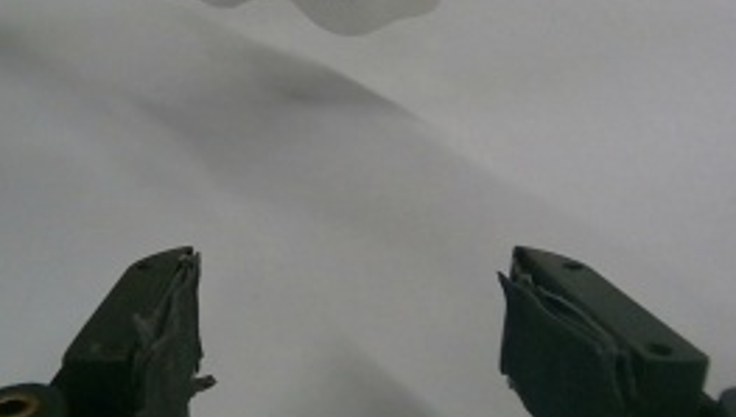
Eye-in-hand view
> Which one is farther, camera-wise: the point at (x=323, y=398) or the point at (x=138, y=141)?
the point at (x=138, y=141)
> Which is at less depth: the point at (x=197, y=219) or the point at (x=437, y=141)?
the point at (x=197, y=219)
> distance the point at (x=502, y=239) and the point at (x=437, y=141)
1.7 inches
> Camera-to-point at (x=502, y=239) range?
6.6 inches
> Camera distance of the point at (x=689, y=314)?
6.0 inches
